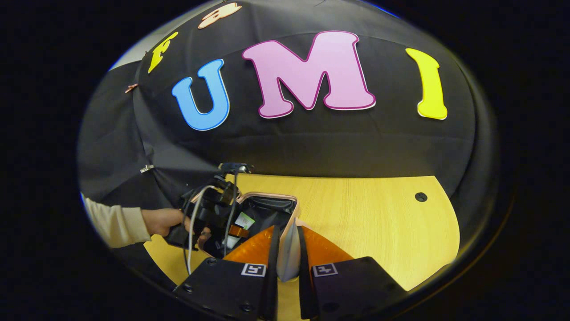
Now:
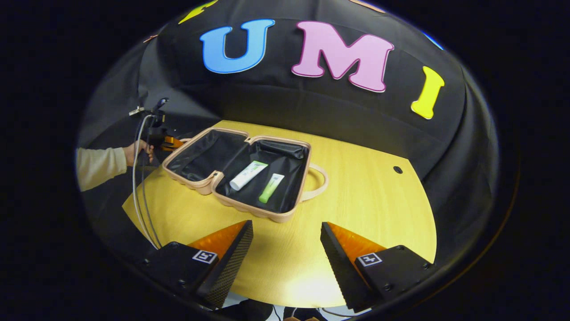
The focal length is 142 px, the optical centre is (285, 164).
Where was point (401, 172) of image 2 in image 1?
[424, 199]
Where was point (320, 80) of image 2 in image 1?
[293, 116]
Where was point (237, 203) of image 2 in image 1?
hidden
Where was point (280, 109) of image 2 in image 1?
[269, 157]
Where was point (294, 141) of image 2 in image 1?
[282, 196]
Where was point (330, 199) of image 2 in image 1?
hidden
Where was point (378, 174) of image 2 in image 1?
[392, 212]
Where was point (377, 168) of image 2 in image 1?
[391, 204]
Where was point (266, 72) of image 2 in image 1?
[239, 123]
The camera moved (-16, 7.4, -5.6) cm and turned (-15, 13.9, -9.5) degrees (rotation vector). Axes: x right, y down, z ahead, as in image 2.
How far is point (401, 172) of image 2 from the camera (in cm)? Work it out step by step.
In image 1: (424, 199)
Lens distortion: too large to triangulate
Depth by eye ≈ 52.1 cm
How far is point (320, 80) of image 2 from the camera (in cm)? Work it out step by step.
In image 1: (293, 116)
Lens distortion: too large to triangulate
Depth by eye ≈ 42.2 cm
